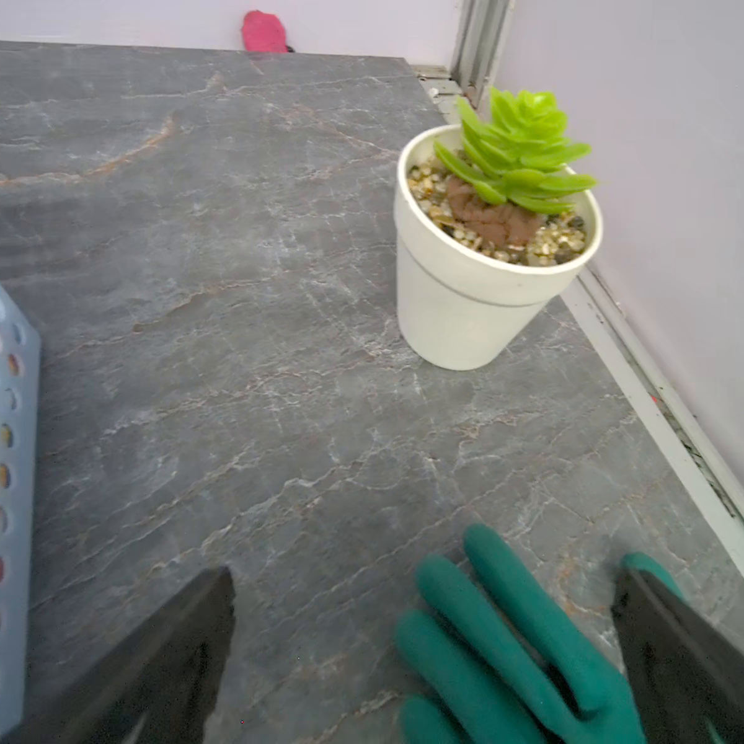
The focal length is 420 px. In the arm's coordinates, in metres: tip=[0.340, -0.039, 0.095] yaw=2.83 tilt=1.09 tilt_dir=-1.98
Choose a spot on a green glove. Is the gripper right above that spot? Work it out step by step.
Green glove: at (518, 657)
Where the gripper would land: (380, 634)
Offset right in the picture ≈ 0.046 m
Offset up in the picture ≈ -0.006 m
Picture right, in the arm's axes = (cos(yaw), sin(yaw)) = (cos(2.83), sin(2.83)) = (-0.952, 0.307)
Picture up, in the arm's axes = (-sin(yaw), cos(yaw)) = (-0.307, -0.952)
Move = offset right · picture right + offset up · picture up = 0.046 · (-0.952, 0.307) + (-0.006) · (-0.307, -0.952) = (-0.042, 0.020) m
Goal = tip + move = (0.340, -0.039) + (-0.042, 0.020) = (0.298, -0.019) m
Distance to move = √((-0.042)² + 0.020²) = 0.047 m
Lined up (within 0.02 m)? 0.047 ≥ 0.02, so no
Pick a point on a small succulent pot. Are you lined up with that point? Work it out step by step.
Small succulent pot: at (466, 302)
Where the gripper would land: (380, 634)
Offset right in the picture ≈ 0.023 m
Offset up in the picture ≈ 0.110 m
Picture right, in the arm's axes = (cos(yaw), sin(yaw)) = (cos(2.83), sin(2.83)) = (-0.952, 0.307)
Picture up, in the arm's axes = (-sin(yaw), cos(yaw)) = (-0.307, -0.952)
Move = offset right · picture right + offset up · picture up = 0.023 · (-0.952, 0.307) + 0.110 · (-0.307, -0.952) = (-0.056, -0.098) m
Goal = tip + move = (0.340, -0.039) + (-0.056, -0.098) = (0.284, -0.137) m
Distance to move = √((-0.056)² + (-0.098)²) = 0.113 m
Lined up (within 0.02 m)? 0.113 ≥ 0.02, so no
